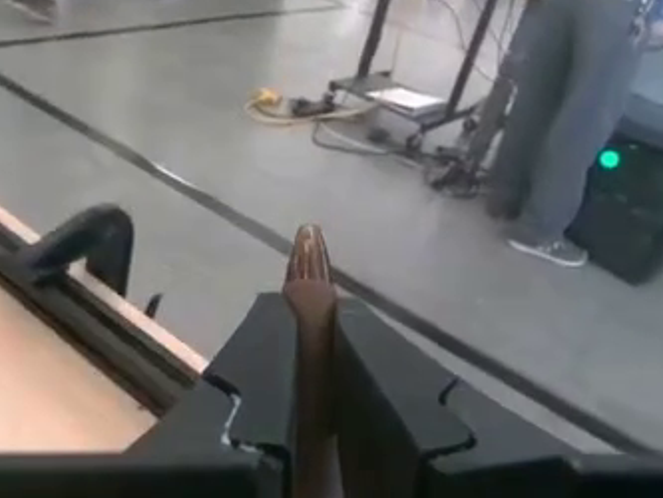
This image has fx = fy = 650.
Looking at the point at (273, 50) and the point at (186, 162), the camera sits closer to the point at (186, 162).
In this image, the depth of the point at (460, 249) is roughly 2.30m.
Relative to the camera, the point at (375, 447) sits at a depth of 0.08m.
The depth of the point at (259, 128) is 2.75m.
